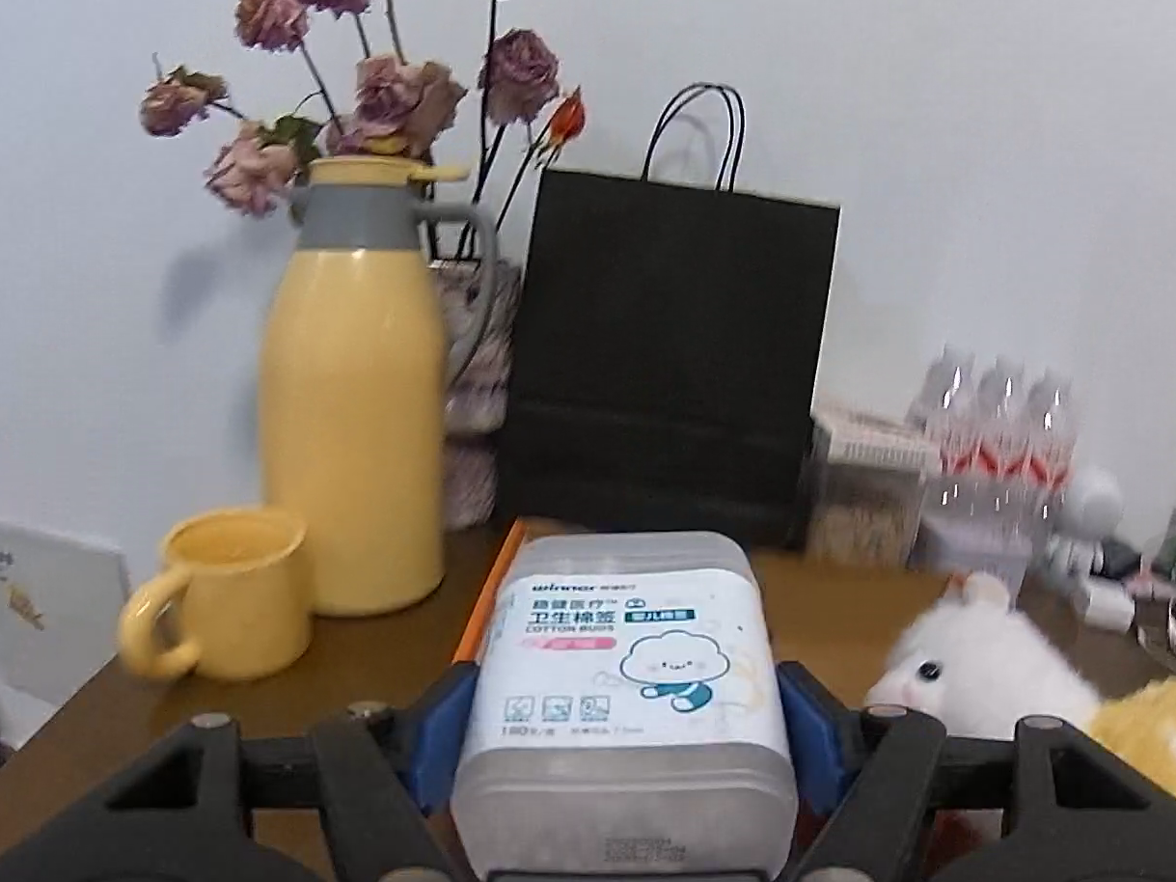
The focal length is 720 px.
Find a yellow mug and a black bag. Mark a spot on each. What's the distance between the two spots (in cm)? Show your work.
Yellow mug: pixel (232, 579), depth ≈ 37.3 cm
Black bag: pixel (672, 309), depth ≈ 58.1 cm
Gap across the image ≈ 33.9 cm
Depth gap = 58.1 - 37.3 = 20.8 cm
Distance = √(gap across the image² + depth gap²) = √(33.9² + 20.8²) = 39.8 cm
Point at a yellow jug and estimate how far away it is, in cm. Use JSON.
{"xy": [356, 371], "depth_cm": 43.8}
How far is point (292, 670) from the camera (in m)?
0.418
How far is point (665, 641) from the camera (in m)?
0.135
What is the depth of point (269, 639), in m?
0.401
